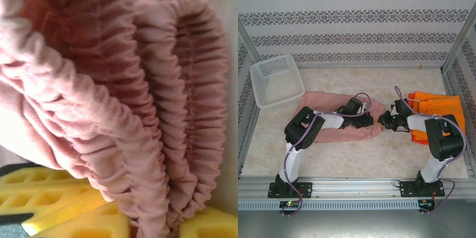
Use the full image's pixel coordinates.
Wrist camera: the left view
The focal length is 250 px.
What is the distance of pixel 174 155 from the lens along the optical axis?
0.068 metres

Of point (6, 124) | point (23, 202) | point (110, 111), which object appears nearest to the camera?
point (110, 111)

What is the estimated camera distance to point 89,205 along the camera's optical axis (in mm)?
101

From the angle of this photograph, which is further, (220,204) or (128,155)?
(220,204)

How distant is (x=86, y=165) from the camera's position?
0.227 feet

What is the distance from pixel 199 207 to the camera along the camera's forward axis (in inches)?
2.92

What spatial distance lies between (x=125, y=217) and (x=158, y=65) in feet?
0.148

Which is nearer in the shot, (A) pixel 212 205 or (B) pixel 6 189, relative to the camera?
(A) pixel 212 205

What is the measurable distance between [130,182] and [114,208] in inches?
0.84

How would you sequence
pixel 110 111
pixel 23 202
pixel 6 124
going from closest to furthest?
pixel 110 111
pixel 6 124
pixel 23 202

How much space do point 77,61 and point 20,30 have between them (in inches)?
0.60

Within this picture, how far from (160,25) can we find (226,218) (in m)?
0.057

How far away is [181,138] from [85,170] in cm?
2.8

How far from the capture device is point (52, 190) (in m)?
0.113

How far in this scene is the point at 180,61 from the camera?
0.070 metres

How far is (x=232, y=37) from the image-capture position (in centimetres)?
6.7

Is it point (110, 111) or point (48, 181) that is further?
point (48, 181)

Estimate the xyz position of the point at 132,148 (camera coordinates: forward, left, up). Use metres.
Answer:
(0.061, -0.003, -0.007)

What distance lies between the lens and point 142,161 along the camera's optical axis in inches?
2.45

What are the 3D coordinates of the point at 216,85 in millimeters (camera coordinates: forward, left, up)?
(68, -28, 10)

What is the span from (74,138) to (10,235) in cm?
5.6

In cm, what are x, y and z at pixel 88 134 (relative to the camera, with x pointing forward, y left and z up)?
(6.2, 0.7, -0.4)

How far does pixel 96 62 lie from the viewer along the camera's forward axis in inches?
2.39
